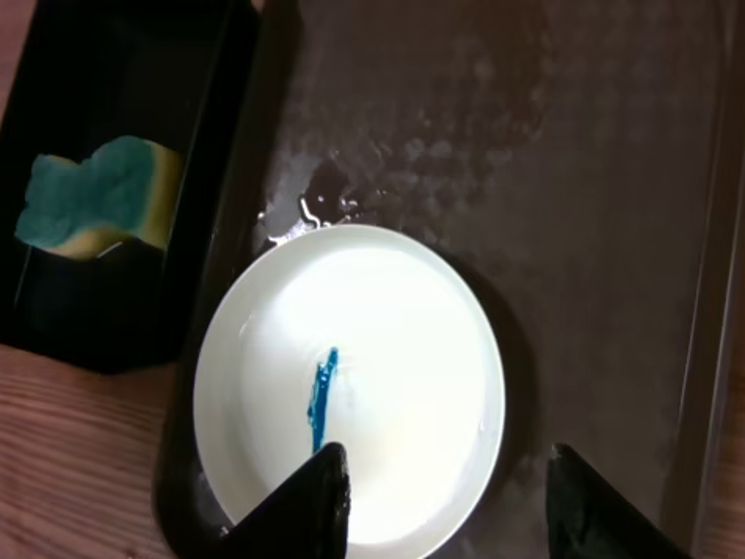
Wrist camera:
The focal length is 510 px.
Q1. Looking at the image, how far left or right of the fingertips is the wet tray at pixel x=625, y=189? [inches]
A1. Right: 3.6 inches.

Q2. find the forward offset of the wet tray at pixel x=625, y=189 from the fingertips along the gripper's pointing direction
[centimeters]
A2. Roughly 18.7 centimeters.

